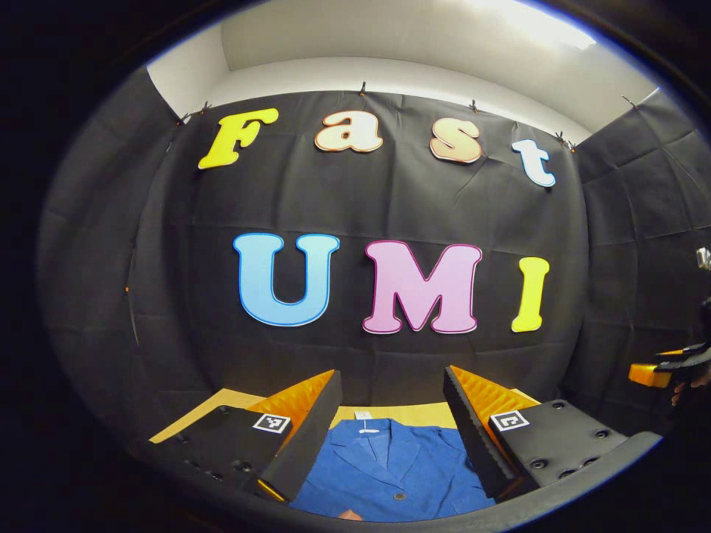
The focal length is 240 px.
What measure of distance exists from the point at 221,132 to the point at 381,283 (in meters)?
0.929

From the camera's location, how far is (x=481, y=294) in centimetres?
66.9

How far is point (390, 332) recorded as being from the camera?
0.683 metres

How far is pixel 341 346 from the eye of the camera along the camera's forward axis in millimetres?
698

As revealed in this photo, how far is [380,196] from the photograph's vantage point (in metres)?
0.712

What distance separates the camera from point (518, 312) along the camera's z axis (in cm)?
66.1

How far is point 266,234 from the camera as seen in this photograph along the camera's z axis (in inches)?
27.77

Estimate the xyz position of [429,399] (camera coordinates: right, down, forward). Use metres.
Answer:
(0.242, 0.529, 0.676)

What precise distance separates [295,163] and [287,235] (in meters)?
0.282

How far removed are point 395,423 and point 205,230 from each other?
90.7 centimetres

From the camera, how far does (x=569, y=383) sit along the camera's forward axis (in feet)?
1.957

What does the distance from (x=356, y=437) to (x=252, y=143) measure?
111.5 centimetres

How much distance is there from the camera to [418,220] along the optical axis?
0.691 m

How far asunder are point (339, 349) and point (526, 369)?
72.2cm

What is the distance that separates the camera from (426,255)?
0.683 meters

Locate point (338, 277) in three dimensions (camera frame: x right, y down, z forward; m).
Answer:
(-0.050, 0.039, 0.704)

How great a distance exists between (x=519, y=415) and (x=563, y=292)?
0.961 metres

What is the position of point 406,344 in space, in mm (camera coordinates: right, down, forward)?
(154, 275, 684)
